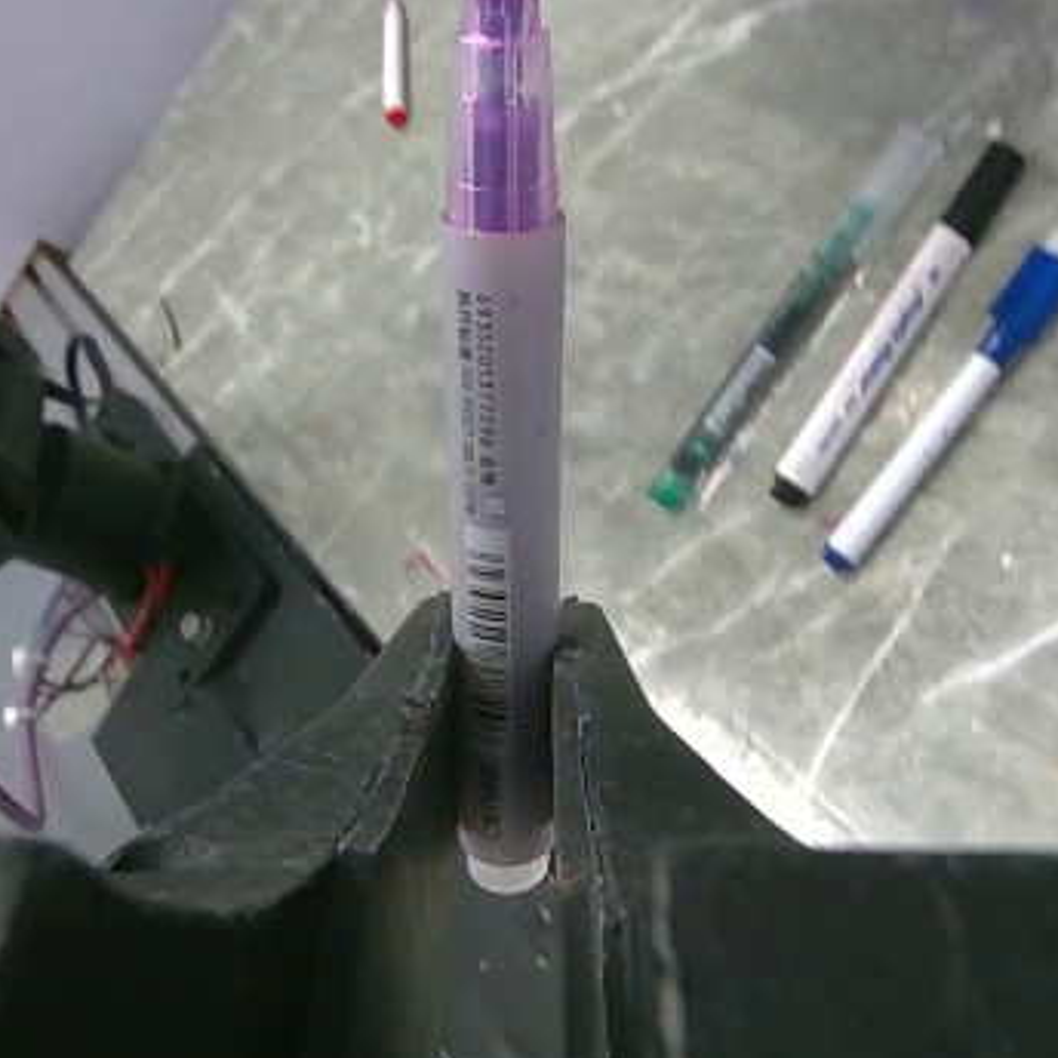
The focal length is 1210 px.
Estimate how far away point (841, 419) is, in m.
0.352
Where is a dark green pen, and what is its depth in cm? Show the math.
Location: (914, 149)
Edge pixels: (662, 506), (928, 134)
Span in the image = sqrt((928 - 662)**2 + (506 - 134)**2) = 457 px
Actual span ~ 14.3 cm
Distance from the camera = focal length * actual span / span in the image = 1210 * 14.3 / 457 = 37.9 cm
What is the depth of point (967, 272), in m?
0.352
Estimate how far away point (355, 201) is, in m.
0.566
